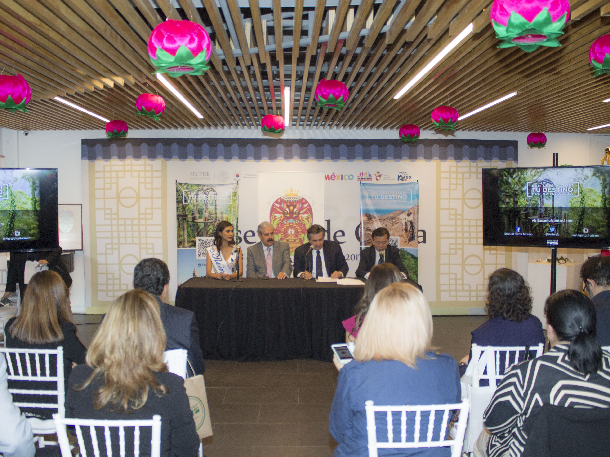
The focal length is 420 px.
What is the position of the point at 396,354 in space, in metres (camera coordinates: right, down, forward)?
(0.38, 0.52, 1.76)

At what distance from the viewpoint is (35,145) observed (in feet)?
23.6

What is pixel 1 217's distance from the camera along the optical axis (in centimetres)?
350

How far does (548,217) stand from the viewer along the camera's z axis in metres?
3.69

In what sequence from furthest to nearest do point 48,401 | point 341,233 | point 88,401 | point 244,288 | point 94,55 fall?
1. point 341,233
2. point 244,288
3. point 94,55
4. point 48,401
5. point 88,401

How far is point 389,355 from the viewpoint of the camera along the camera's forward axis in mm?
1763

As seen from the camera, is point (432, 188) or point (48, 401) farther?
point (432, 188)

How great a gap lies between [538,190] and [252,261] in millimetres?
3468

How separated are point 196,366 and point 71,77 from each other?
3260 millimetres

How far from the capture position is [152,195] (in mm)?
7243

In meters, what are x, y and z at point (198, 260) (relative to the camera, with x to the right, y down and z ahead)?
(-1.82, 0.54, 7.23)

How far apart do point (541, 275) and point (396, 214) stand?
7.84 feet

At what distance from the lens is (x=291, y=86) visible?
480 cm

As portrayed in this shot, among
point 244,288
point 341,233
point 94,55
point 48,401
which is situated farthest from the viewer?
point 341,233

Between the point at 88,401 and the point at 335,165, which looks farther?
the point at 335,165

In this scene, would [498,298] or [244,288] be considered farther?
[244,288]

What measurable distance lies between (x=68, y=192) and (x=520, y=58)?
6.92m

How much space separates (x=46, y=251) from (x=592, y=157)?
872 cm

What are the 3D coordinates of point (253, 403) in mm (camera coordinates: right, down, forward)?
(-468, 1590, 3836)

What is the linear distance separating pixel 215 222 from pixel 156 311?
5513 mm

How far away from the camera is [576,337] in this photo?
5.62 feet

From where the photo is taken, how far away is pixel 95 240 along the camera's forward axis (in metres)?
7.22

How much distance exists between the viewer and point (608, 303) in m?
2.66
